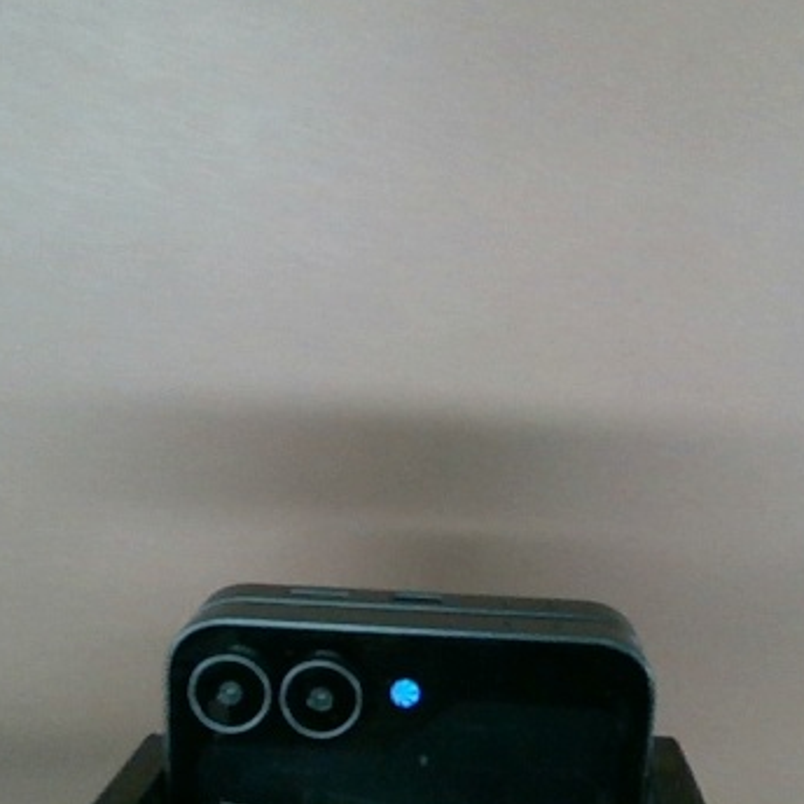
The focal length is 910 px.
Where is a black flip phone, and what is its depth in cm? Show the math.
Position in the image: (410, 770)
Edge pixels: (169, 782), (643, 782)
Span in pixels = 643 - 169 = 474 px
Actual span ~ 6.8 cm
Distance from the camera = focal length * actual span / span in pixels = 910 * 6.8 / 474 = 13.1 cm
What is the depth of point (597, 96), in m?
0.262
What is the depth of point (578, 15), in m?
0.257
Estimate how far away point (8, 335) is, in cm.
25.1
